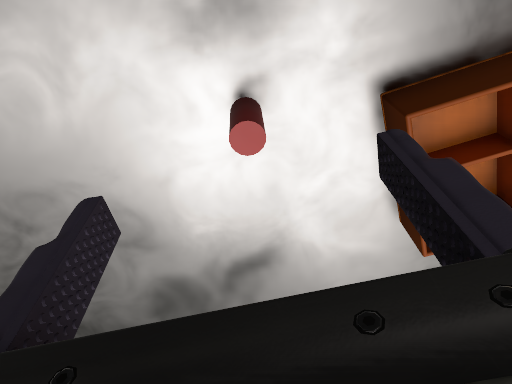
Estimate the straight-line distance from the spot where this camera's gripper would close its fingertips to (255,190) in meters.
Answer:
0.181

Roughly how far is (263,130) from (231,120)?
28 mm

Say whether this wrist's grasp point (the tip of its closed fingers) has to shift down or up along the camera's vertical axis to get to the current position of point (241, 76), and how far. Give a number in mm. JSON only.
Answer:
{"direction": "up", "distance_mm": 85}

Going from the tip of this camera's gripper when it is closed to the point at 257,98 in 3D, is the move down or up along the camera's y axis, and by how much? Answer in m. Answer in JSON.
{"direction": "up", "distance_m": 0.070}

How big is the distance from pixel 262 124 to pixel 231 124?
2.1cm

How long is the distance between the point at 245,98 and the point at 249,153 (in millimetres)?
56

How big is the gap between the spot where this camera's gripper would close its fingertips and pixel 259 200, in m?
0.187

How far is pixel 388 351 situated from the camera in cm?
5.3

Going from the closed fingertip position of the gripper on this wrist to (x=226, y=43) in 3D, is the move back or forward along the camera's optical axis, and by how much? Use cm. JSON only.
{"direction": "forward", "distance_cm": 11.8}

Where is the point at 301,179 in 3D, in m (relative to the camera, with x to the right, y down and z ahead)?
(0.040, -0.011, 0.330)

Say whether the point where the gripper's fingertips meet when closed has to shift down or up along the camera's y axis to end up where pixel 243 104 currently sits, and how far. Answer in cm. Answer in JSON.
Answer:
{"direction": "up", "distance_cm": 6.2}

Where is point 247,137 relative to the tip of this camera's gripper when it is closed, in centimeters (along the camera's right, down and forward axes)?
(0.0, -3.4, 9.7)

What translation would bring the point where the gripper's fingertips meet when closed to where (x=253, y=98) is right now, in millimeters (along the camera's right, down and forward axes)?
(4, -70, 139)

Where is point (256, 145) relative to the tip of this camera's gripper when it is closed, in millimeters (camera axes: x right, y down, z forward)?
(6, -29, 100)

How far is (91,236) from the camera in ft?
0.448

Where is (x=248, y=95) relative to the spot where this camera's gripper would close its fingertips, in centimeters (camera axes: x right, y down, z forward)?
(0.0, -7.2, 13.8)

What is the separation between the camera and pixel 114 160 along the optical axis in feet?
1.026

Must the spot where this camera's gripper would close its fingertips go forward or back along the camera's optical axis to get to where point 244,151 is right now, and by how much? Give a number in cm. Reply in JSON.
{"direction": "forward", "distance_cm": 10.2}

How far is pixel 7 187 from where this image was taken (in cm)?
32.1

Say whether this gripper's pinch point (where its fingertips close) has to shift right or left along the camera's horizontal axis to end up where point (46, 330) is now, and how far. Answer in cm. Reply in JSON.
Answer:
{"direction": "left", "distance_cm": 5.2}
